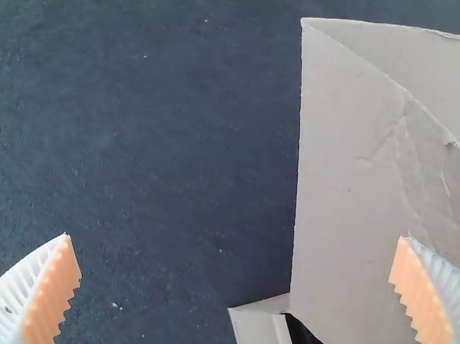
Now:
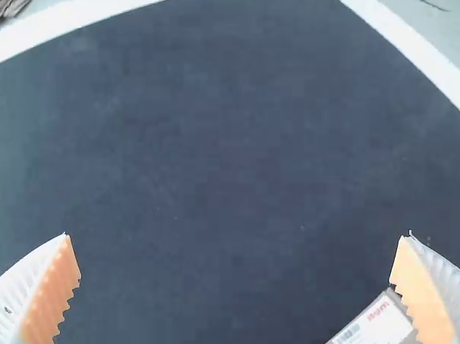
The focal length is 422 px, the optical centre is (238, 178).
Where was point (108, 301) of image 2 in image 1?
[91, 148]
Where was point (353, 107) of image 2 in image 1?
[437, 0]
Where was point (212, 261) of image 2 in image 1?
[259, 119]
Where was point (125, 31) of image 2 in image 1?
out of view
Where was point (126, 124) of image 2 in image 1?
out of view
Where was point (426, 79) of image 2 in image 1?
out of view
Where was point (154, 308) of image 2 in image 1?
[160, 171]
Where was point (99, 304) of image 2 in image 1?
[76, 152]
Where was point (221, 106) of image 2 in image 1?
out of view
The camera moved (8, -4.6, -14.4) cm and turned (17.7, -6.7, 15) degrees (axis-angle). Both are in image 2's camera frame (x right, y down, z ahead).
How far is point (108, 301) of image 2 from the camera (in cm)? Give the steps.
In image 1: (91, 148)
Lens distortion: too large to triangulate
Depth ≈ 41.6 cm
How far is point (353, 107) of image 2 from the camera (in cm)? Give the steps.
In image 1: (437, 0)
Lens distortion: too large to triangulate
Depth ≈ 59.3 cm
